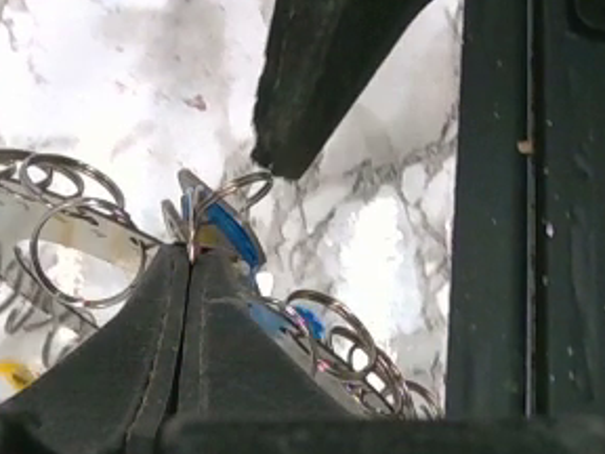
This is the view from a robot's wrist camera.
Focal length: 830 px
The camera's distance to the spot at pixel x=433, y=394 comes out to 307 millimeters.
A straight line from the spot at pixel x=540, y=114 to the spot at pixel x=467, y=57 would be 41 millimeters long.
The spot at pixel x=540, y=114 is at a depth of 363 millimeters.
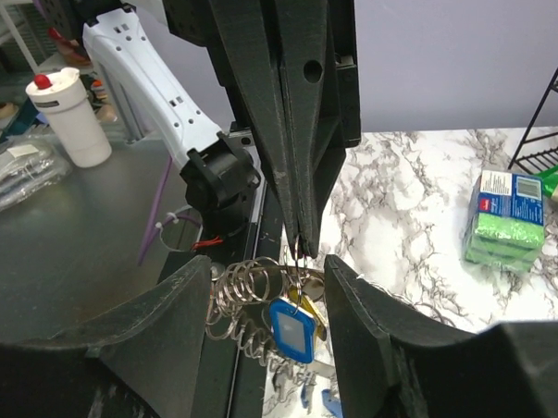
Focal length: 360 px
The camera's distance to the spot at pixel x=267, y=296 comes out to 159 millimeters.
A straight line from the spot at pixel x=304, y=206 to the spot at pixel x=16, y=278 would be 549 millimeters long.
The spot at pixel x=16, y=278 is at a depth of 526 millimeters.
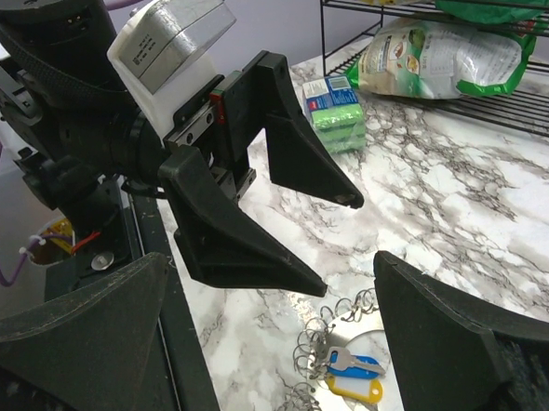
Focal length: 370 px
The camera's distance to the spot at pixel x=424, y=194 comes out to 466 millimeters.
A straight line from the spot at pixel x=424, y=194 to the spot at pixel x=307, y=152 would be 268 millimeters long.
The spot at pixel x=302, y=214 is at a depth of 480 millimeters.
